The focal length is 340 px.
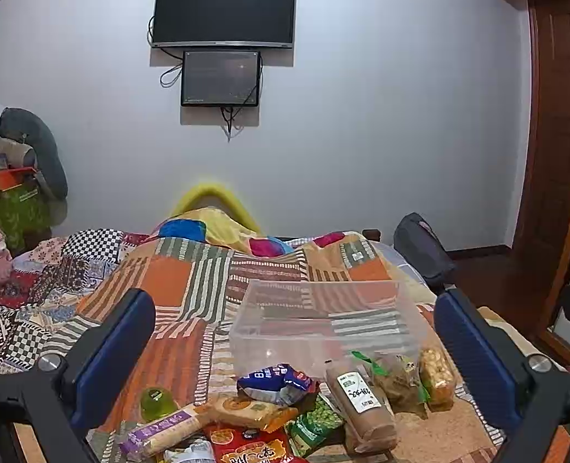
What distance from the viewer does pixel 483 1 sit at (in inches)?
61.54

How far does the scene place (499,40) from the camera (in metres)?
1.666

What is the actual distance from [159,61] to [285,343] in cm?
161.5

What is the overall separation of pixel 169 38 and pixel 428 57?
4.783ft

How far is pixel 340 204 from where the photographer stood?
74.00 inches

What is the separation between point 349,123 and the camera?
5.684 feet

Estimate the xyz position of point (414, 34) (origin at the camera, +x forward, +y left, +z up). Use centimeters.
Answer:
(160.3, -74.9, 112.8)

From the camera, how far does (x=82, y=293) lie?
0.867m

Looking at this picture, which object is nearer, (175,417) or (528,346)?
(175,417)

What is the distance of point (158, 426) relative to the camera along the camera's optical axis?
317 millimetres

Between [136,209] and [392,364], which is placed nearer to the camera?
[392,364]

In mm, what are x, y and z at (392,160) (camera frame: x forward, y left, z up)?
(1838, -617, 400)

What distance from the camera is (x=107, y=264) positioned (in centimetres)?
105.3

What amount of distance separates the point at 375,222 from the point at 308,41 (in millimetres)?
1099

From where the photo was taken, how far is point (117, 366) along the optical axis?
88 mm

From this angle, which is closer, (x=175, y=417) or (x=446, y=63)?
(x=175, y=417)

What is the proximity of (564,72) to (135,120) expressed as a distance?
259.6cm
